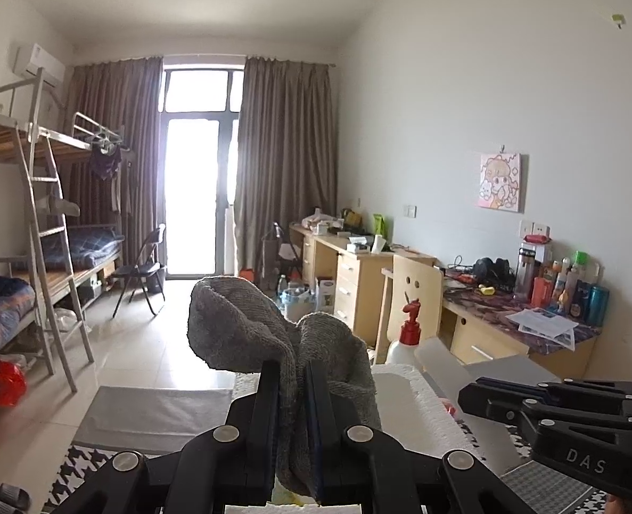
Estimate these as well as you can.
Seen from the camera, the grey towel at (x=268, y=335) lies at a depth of 0.11 m.
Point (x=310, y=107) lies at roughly 3.66 m from the camera.
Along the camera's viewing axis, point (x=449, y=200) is 1.93 m out.
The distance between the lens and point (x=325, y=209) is 3.90 m.
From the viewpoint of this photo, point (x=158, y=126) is 3.21 m away.
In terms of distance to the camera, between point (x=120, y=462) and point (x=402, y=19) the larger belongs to point (x=402, y=19).
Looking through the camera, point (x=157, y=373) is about 1.74 m away.
